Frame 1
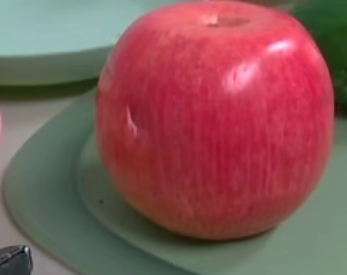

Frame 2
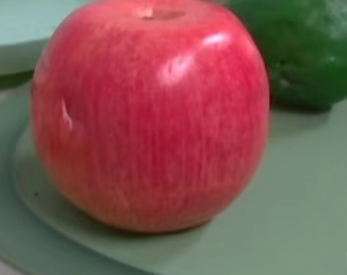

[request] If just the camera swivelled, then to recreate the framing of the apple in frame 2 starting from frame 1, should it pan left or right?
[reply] right
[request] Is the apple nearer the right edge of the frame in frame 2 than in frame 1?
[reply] no
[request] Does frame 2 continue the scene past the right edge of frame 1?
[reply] yes
